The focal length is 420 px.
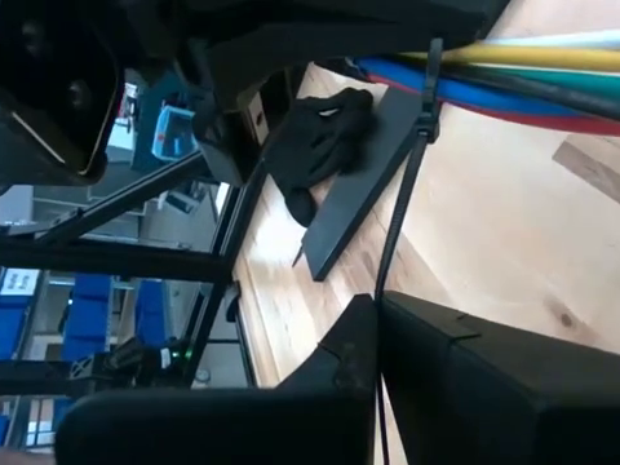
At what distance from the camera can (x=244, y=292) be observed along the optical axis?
55.2cm

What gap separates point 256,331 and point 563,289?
0.375 metres

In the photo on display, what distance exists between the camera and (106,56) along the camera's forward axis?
123 mm

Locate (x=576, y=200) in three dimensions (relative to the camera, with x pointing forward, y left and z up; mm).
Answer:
(175, -116, 14)

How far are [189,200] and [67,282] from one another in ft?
6.087

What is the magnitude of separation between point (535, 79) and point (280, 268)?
0.378 metres

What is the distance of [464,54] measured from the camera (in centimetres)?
10.9

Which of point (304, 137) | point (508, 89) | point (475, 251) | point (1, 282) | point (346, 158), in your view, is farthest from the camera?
point (1, 282)

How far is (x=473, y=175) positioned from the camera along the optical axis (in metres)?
0.229

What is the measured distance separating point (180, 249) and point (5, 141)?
0.502 meters

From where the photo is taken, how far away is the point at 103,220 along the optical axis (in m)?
0.512

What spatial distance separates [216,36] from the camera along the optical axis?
0.122 metres

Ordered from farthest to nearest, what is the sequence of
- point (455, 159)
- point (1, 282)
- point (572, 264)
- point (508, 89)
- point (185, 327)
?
point (1, 282)
point (185, 327)
point (455, 159)
point (572, 264)
point (508, 89)

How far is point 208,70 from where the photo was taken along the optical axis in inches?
5.06

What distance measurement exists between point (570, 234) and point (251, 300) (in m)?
0.408

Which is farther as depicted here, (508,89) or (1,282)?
(1,282)

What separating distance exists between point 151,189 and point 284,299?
0.212 m

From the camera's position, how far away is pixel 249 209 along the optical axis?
22.03 inches

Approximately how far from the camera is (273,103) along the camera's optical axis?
0.197 metres

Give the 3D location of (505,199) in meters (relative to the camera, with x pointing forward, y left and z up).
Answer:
(0.208, -0.100, 0.017)

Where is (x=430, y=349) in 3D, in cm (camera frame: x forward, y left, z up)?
(6.8, -2.0, -1.9)

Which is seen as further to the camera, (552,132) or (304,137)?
(304,137)

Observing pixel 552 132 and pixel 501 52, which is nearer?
pixel 501 52
